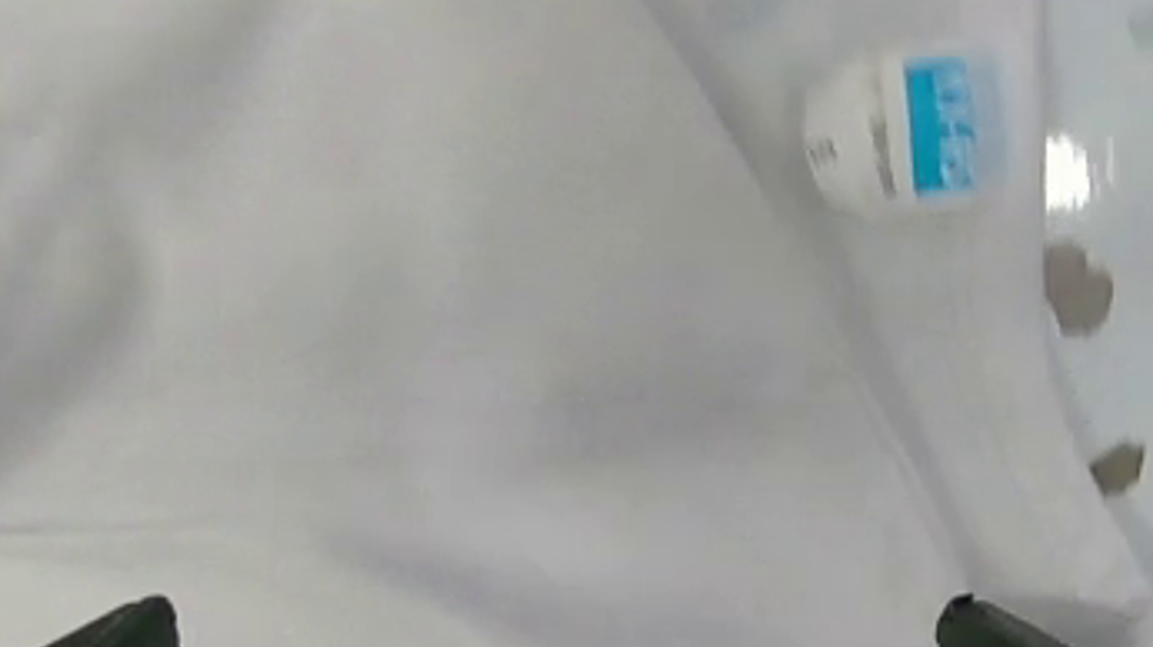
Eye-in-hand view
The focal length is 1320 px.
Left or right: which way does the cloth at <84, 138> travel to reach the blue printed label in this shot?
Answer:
Right.
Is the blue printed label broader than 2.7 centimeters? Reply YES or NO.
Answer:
NO.
